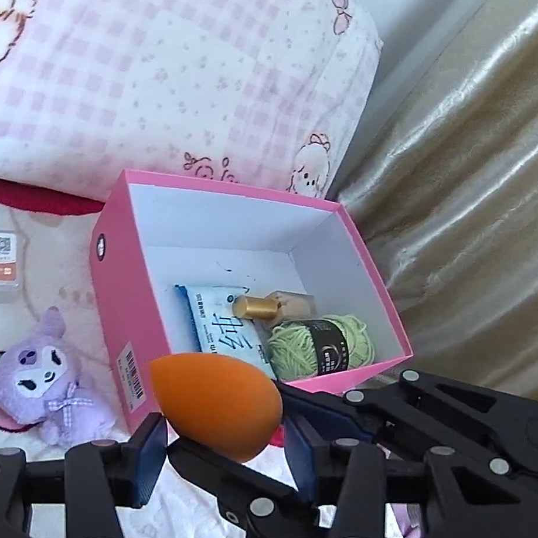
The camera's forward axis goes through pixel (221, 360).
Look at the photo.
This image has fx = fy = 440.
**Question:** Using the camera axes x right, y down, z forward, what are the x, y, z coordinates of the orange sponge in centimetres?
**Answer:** (-0.2, 3.0, 15.1)

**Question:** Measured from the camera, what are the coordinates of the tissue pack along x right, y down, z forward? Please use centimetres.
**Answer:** (0.3, 1.0, 44.0)

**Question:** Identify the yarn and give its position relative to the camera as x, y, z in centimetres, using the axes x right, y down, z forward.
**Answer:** (10.0, 2.4, 43.3)

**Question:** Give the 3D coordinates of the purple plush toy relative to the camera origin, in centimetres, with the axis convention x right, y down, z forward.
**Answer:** (-13.9, 4.9, 30.6)

